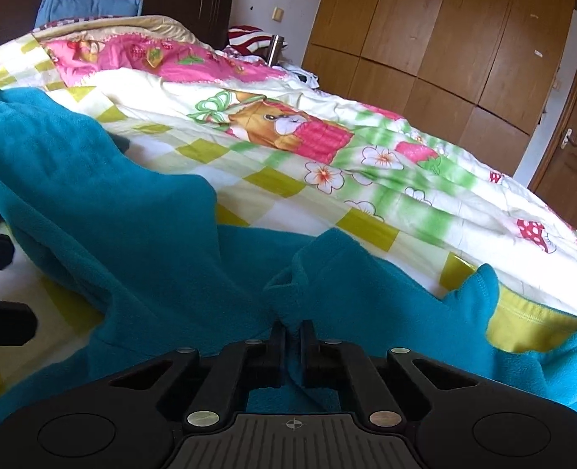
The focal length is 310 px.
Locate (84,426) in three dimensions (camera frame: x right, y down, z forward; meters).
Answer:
(-0.042, 0.038, 0.044)

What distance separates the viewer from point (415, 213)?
1.132 feet

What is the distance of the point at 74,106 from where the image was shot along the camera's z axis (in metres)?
0.41

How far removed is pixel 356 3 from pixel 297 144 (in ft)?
6.59

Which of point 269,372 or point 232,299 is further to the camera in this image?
point 232,299

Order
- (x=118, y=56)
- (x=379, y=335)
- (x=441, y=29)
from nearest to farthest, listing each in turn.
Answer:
(x=379, y=335)
(x=118, y=56)
(x=441, y=29)

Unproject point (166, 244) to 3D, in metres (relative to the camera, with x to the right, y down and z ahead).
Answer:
(-0.073, 0.005, 0.175)

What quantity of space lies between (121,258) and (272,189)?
0.19m

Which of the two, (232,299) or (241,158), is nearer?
(232,299)

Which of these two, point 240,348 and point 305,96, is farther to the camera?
point 305,96

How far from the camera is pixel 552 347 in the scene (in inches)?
6.90

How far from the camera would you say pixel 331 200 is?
0.33 metres

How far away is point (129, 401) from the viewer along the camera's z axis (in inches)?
2.17

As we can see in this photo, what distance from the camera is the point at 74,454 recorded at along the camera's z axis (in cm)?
3.5

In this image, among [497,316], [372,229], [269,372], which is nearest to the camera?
[269,372]

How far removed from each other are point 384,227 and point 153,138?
0.32 m

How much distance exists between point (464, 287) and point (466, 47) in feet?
6.57

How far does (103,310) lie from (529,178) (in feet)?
9.06

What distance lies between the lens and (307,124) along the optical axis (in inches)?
17.92

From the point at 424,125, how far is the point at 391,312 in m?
2.00

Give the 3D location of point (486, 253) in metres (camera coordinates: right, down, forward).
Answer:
(0.227, 0.018, 0.306)

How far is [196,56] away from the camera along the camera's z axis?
0.84m

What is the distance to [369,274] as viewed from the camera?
180 millimetres
